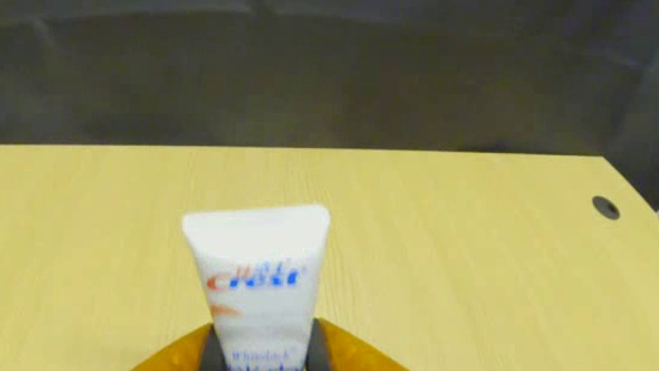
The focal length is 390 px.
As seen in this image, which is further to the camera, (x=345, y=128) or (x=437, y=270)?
(x=345, y=128)

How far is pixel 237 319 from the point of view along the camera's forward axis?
0.10 m

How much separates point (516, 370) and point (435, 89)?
43.1 centimetres

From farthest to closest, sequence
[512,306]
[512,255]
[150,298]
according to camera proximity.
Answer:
[512,255]
[512,306]
[150,298]

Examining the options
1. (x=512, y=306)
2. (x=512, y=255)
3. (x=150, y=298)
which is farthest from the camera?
(x=512, y=255)

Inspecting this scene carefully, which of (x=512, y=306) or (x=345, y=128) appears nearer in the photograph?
(x=512, y=306)

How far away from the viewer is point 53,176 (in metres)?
0.39

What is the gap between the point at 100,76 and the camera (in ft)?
1.49

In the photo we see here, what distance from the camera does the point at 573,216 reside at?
1.641 feet

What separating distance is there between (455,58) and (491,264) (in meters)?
0.32

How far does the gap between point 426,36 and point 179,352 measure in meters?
0.51

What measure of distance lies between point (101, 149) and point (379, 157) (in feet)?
1.28

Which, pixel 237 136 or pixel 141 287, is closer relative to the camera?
pixel 141 287

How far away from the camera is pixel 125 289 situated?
29.4 cm

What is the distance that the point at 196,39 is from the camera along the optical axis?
0.44 metres

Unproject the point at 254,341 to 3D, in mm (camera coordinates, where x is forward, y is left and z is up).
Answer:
(107, 21, -55)

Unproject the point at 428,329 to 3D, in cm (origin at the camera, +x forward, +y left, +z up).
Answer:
(32.4, -9.6, -15.0)

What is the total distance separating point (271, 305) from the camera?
0.329 ft

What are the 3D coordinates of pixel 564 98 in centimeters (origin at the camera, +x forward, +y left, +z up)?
(56.9, -42.5, 16.3)

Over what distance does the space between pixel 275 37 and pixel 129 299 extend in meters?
0.39

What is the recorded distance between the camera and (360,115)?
550mm

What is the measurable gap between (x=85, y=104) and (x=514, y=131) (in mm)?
700

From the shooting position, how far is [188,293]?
0.31 meters
